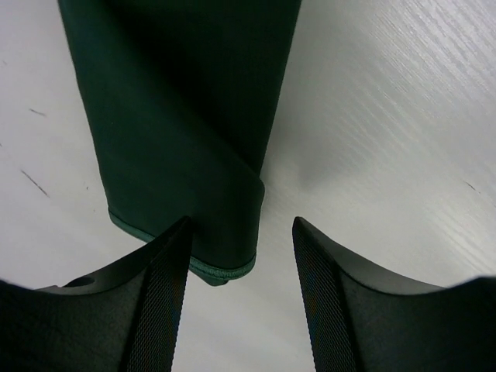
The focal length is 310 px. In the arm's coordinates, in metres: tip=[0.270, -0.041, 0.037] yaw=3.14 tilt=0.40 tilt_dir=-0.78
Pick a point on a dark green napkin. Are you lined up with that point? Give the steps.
Dark green napkin: at (180, 77)
Going straight down, the gripper lands at: (241, 224)
Gap right in the image ~ -0.029 m
Gap up in the image ~ 0.066 m
Image right, in the arm's axes = (cos(yaw), sin(yaw)) = (cos(3.14), sin(3.14)) = (-1.000, 0.002)
Image up, in the arm's axes = (-sin(yaw), cos(yaw)) = (-0.002, -1.000)
Move = gap right * image right + gap up * image up = -0.029 * (-1.000, 0.002) + 0.066 * (-0.002, -1.000) = (0.029, -0.066) m
Goal = tip + move = (0.270, -0.041) + (0.029, -0.066) = (0.299, -0.107) m
Length of the move = sqrt(0.029**2 + (-0.066)**2) = 0.072 m
Lined up (within 0.02 m)? 0.072 >= 0.02, so no
